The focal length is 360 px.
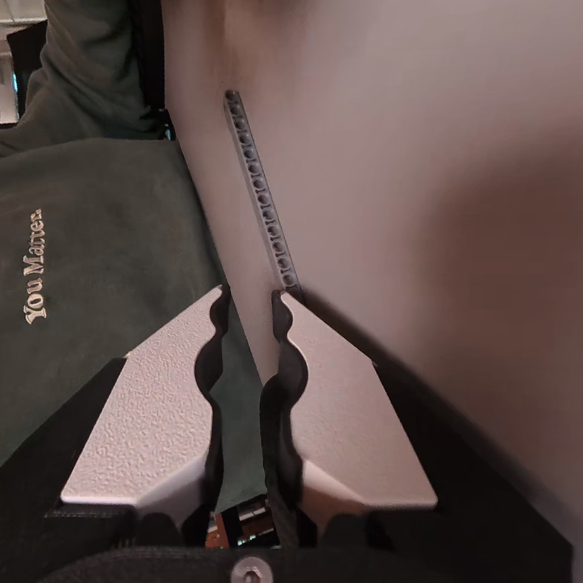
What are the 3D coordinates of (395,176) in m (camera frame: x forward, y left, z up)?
(0.096, -0.025, 0.028)

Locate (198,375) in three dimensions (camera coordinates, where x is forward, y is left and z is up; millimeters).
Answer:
(87, 24, -21)

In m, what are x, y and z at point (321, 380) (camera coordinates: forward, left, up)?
(0.088, -0.007, -0.022)

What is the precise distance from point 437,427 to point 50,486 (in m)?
0.076

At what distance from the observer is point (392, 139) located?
9.5cm

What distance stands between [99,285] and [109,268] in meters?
0.019

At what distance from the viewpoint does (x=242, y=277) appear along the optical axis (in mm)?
266

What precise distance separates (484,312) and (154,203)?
33.0cm

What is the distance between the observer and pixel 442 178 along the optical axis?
0.271 ft

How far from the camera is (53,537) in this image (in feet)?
0.166

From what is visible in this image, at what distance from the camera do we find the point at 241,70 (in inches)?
7.06

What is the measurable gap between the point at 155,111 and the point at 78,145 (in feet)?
0.440

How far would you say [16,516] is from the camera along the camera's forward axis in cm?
5.2

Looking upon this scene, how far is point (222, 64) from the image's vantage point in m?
0.204

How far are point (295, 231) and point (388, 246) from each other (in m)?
0.063

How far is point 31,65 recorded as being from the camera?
40.99 inches

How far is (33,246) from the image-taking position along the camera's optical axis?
1.018 feet
